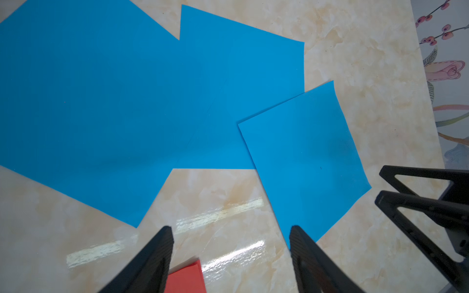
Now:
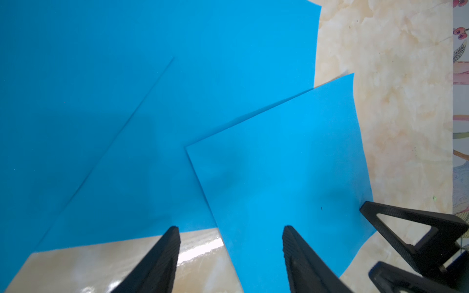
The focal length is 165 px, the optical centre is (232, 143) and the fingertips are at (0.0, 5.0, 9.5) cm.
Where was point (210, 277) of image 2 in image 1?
[251, 194]
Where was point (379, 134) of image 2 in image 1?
[359, 119]
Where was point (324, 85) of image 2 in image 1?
[312, 90]
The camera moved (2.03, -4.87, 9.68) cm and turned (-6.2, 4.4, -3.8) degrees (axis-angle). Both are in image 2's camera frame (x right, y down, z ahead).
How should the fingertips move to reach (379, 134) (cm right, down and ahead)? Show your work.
Same point in image 1: (359, 119)
Lens distortion: small
Without the rotation = (359, 119) rotated by (6.2, -4.4, 3.8) degrees = (344, 110)
Shift in x = 344 - 379 = -35 px
Pixels from centre = 344 - 232 = 112 px
Depth = (focal length · move right - pixels from centre · move ahead) / shift = (165 · 2.03 - 112 · 9.68) / (-35) = (334.95 - 1084.16) / (-35) = -749.21 / (-35) = 21.4 cm
Right of the camera ≈ 19.1 cm
Down from the camera ≈ -1.0 cm
From the fingertips = (right, down, depth) - fingertips = (19.1, -1.0, 21.4) - (0.0, 5.0, 9.5) = (19.1, -6.0, 11.9) cm
If I closed now, would that point be between the fingertips? no
